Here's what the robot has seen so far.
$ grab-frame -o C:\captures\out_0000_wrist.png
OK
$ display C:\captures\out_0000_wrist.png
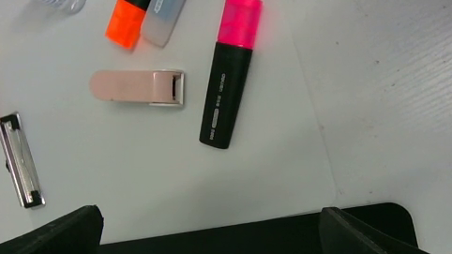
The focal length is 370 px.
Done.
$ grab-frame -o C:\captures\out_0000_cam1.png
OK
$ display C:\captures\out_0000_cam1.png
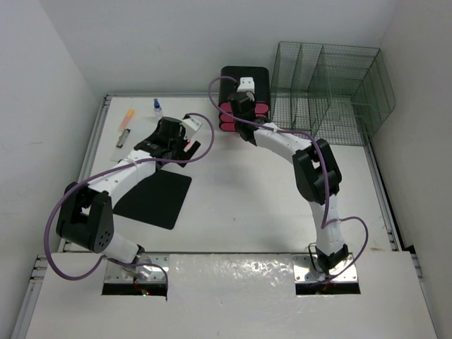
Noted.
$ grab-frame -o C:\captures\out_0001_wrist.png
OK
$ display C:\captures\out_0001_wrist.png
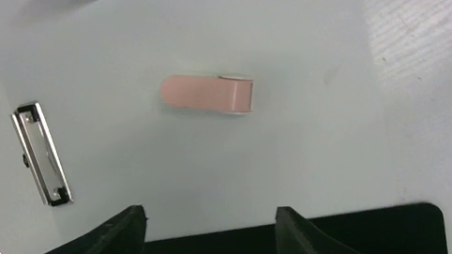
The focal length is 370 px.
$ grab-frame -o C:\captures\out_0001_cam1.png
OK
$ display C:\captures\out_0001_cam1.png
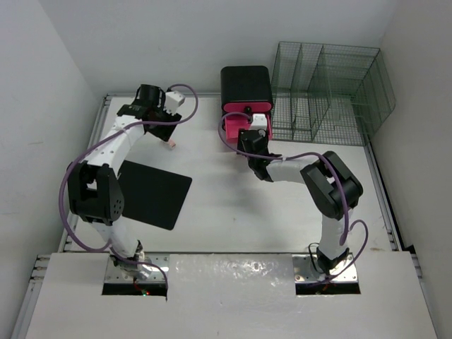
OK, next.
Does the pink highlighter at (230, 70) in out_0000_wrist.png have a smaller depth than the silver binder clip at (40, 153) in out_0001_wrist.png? yes
